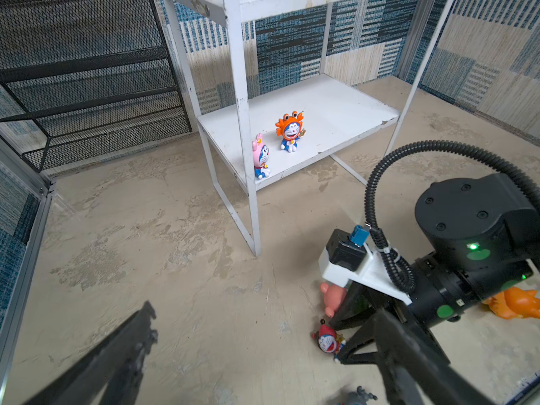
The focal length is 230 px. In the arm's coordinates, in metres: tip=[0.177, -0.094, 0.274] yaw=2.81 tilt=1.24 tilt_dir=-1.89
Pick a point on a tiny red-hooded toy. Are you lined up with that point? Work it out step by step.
Tiny red-hooded toy: pixel (327, 342)
Where the gripper would land, going straight down: (273, 396)
Offset right in the picture ≈ 0.074 m
Offset up in the picture ≈ 0.049 m
Picture right, in the arm's axes = (cos(yaw), sin(yaw)) = (cos(2.81), sin(2.81)) = (-0.946, 0.326)
Picture up, in the arm's axes = (-sin(yaw), cos(yaw)) = (-0.326, -0.946)
Move = offset right * picture right + offset up * picture up = 0.074 * (-0.946, 0.326) + 0.049 * (-0.326, -0.946) = (-0.086, -0.022) m
New position = tip + move = (0.177, -0.094) + (-0.086, -0.022) = (0.091, -0.116) m
Distance to move = sqrt((-0.086)^2 + (-0.022)^2) = 0.089 m
Lined up (within 0.02 m)? 0.089 >= 0.02, so no
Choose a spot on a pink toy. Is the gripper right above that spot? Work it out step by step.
Pink toy: pixel (332, 298)
Where the gripper would land, going straight down: (273, 396)
Offset right in the picture ≈ 0.089 m
Offset up in the picture ≈ 0.096 m
Picture right, in the arm's axes = (cos(yaw), sin(yaw)) = (cos(2.81), sin(2.81)) = (-0.946, 0.326)
Picture up, in the arm's axes = (-sin(yaw), cos(yaw)) = (-0.326, -0.946)
Move = offset right * picture right + offset up * picture up = 0.089 * (-0.946, 0.326) + 0.096 * (-0.326, -0.946) = (-0.115, -0.062) m
New position = tip + move = (0.177, -0.094) + (-0.115, -0.062) = (0.062, -0.156) m
Distance to move = sqrt((-0.115)^2 + (-0.062)^2) = 0.131 m
Lined up (within 0.02 m)? 0.131 >= 0.02, so no
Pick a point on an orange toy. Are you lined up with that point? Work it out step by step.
Orange toy: pixel (517, 303)
Where the gripper would land, going straight down: (273, 396)
Offset right in the picture ≈ 0.329 m
Offset up in the picture ≈ 0.080 m
Picture right, in the arm's axes = (cos(yaw), sin(yaw)) = (cos(2.81), sin(2.81)) = (-0.946, 0.326)
Picture up, in the arm's axes = (-sin(yaw), cos(yaw)) = (-0.326, -0.946)
Move = offset right * picture right + offset up * picture up = 0.329 * (-0.946, 0.326) + 0.080 * (-0.326, -0.946) = (-0.337, 0.032) m
New position = tip + move = (0.177, -0.094) + (-0.337, 0.032) = (-0.160, -0.062) m
Distance to move = sqrt((-0.337)^2 + 0.032^2) = 0.339 m
Lined up (within 0.02 m)? 0.339 >= 0.02, so no
